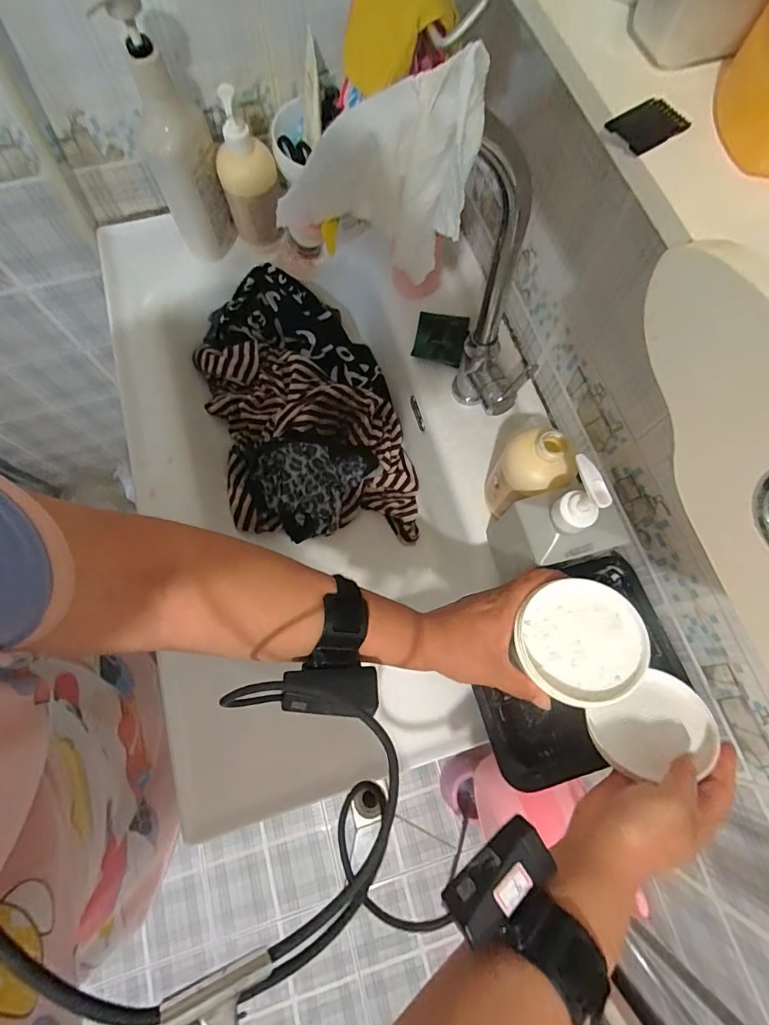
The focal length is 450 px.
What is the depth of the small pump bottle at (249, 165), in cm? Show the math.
Endpoints: (219, 85), (272, 245)
True size ≈ 21.8 cm
Size in the image = √((272 − 219)² + (245 − 85)²) = 169 px
Depth = focal length × true size / size in the image = 450 × 21.8 / 169 = 58.0 cm
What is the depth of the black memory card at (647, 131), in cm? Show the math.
Endpoints: (604, 126), (690, 124)
True size ≈ 3.9 cm
Size in the image = √((690 − 604)² + (126 − 124)²) = 86 px
Depth = focal length × true size / size in the image = 450 × 3.9 / 86 = 20.4 cm
